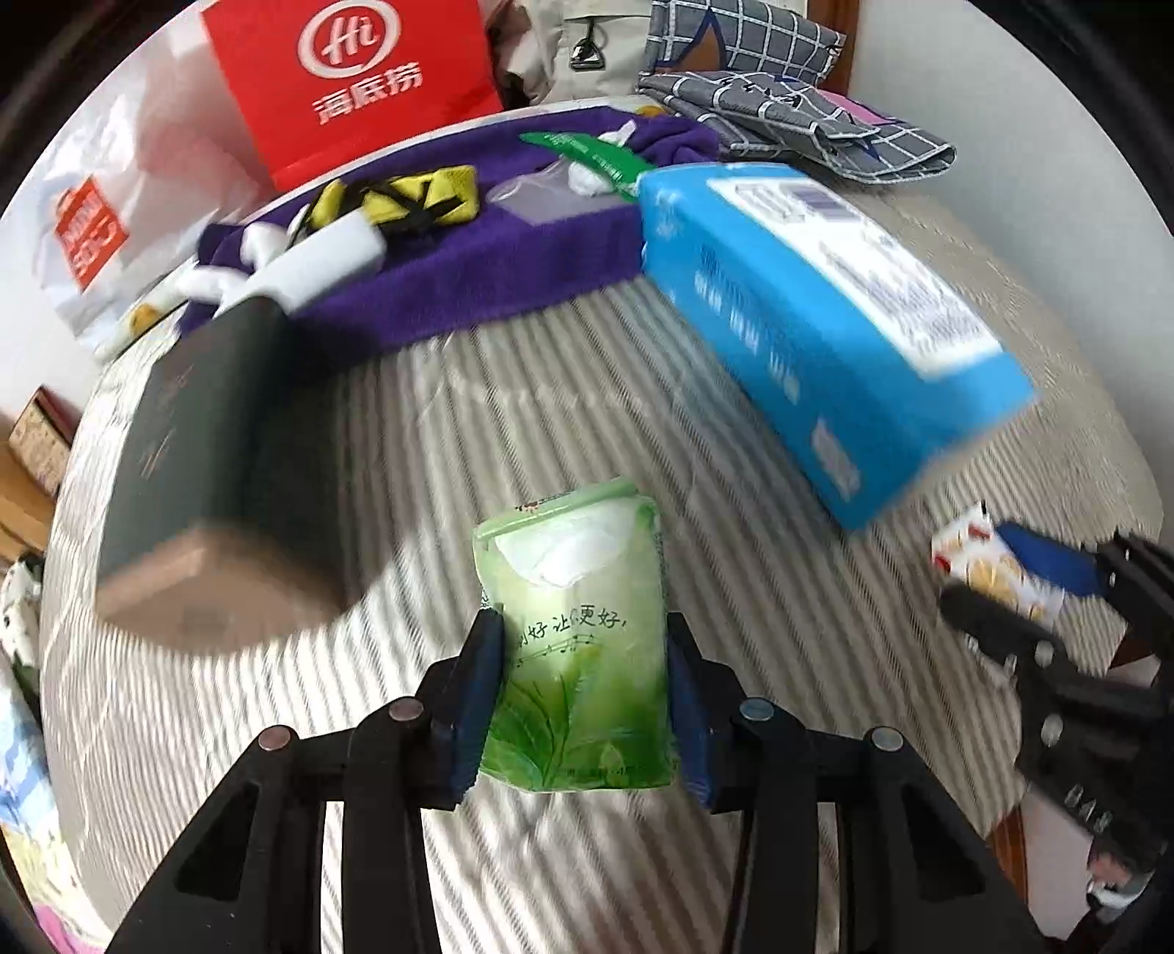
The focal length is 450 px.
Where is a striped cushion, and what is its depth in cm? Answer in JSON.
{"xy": [462, 425], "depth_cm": 16.0}
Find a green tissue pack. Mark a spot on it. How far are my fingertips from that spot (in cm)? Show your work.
Where the fingertips would meet: pixel (579, 627), depth: about 13.1 cm
Green tissue pack: pixel (572, 571), depth: about 9.7 cm
Ahead = object depth - fingertip depth = 9.7 - 13.1 = -3.4 cm
Right of the fingertips: about -0.1 cm
Down from the fingertips: about -2.1 cm
Total distance = sqrt(ahead^2 + right^2 + down^2) = sqrt((-3.4)^2 + (-0.1)^2 + (-2.1)^2) = 4.0 cm
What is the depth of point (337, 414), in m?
0.17
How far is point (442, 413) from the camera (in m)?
0.16
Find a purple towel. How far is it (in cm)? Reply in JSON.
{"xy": [495, 266], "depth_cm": 16.5}
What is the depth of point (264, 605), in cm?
10.5
